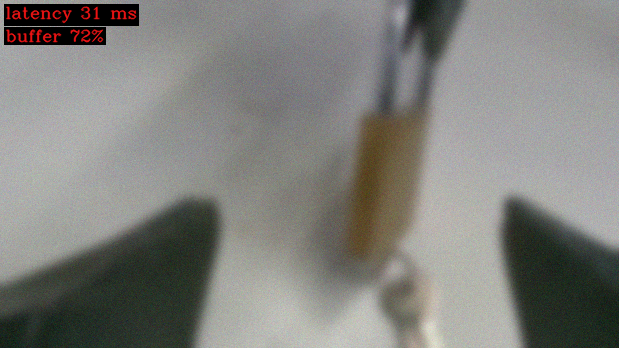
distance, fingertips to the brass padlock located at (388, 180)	4 centimetres.
